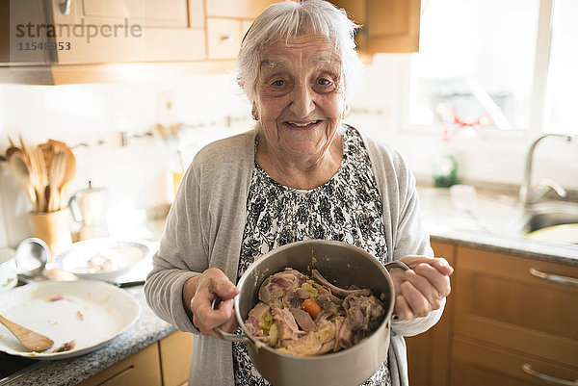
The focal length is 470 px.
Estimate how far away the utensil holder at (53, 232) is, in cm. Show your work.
Edge pixels: (52, 211), (52, 257)
Real size across the line of sight ≈ 15.2 cm
Size in the image = 257 - 211 = 46 px
Depth = focal length × real size / size in the image = 470 × 15.2 / 46 = 155.3 cm
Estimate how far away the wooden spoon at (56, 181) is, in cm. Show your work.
Edge pixels: (58, 151), (56, 210)
Real size across the line of sight ≈ 19.6 cm
Size in the image = √((58 - 56)² + (210 - 151)²) = 59 px
Depth = focal length × real size / size in the image = 470 × 19.6 / 59 = 156.1 cm
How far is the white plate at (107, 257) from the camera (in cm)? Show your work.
Edge pixels: (54, 261), (149, 250)
Real size across the line of sight ≈ 31.7 cm
Size in the image = √((149 - 54)² + (261 - 250)²) = 96 px
Depth = focal length × real size / size in the image = 470 × 31.7 / 96 = 155.2 cm
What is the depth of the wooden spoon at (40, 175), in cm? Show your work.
Edge pixels: (39, 147), (42, 212)
Real size across the line of sight ≈ 20.9 cm
Size in the image = √((42 - 39)² + (212 - 147)²) = 65 px
Depth = focal length × real size / size in the image = 470 × 20.9 / 65 = 151.1 cm
